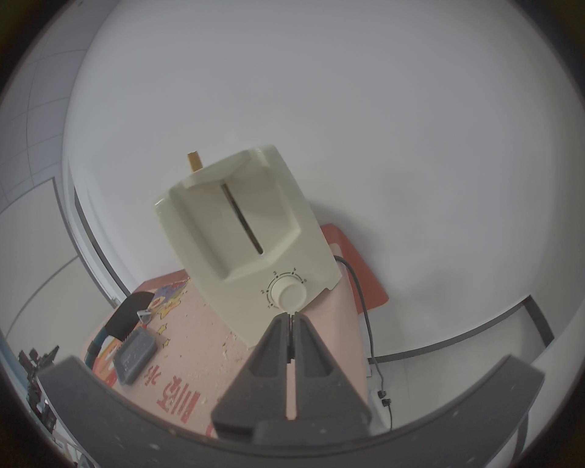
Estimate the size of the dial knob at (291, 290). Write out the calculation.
Real span: about 2.9 cm
Edges: (277, 305), (301, 281)
Span in the image = sqrt((301 - 277)^2 + (305 - 281)^2) = 34 px
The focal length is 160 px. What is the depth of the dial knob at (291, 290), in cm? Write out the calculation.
Depth = focal length * real span / span in the image = 160 * 2.9 / 34 = 13.6 cm
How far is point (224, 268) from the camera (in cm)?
11.8
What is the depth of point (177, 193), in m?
0.100
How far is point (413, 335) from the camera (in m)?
0.403
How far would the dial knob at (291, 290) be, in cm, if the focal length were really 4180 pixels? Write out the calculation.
Depth = focal length * real span / span in the image = 4180 * 2.9 / 34 = 356.5 cm
